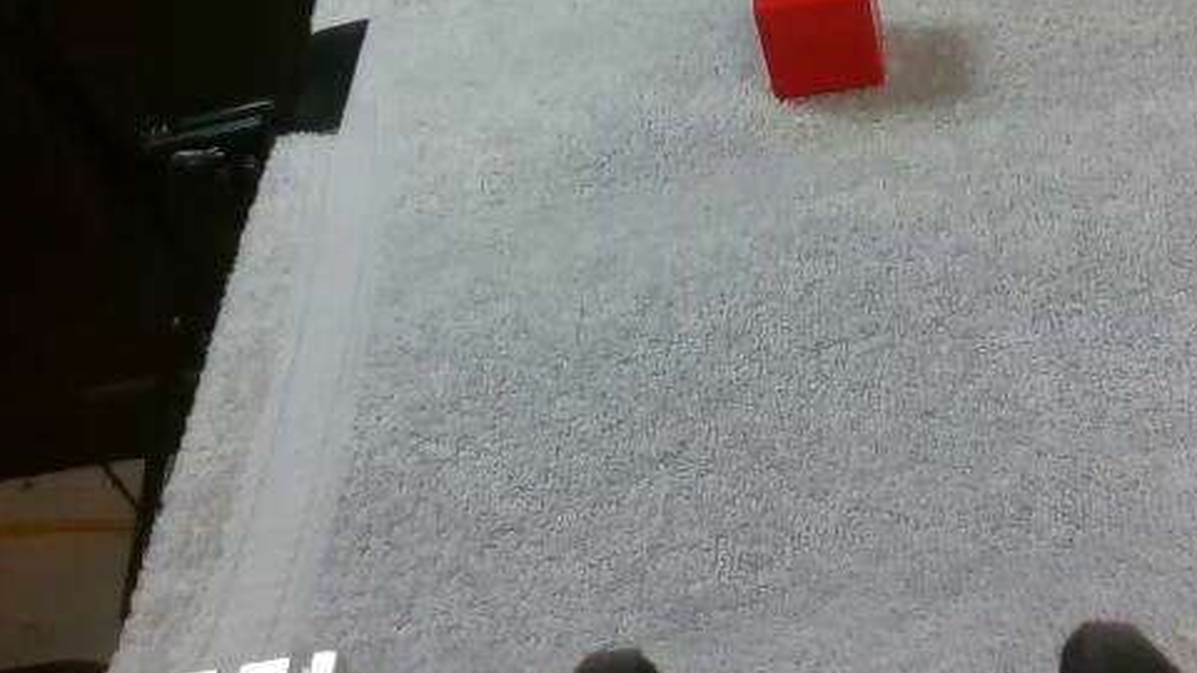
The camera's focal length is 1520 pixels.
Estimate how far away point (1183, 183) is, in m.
0.454
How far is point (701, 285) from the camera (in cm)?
46.6
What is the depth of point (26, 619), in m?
1.407
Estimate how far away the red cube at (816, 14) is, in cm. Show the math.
Actual size ≈ 4.0 cm
Endpoints: (756, 24), (876, 5)
Size in the image = √((876 − 756)² + (24 − 5)²) = 121 px
Distance = focal length × actual size ÷ size in the image = 1520 × 4.0 ÷ 121 = 50.2 cm
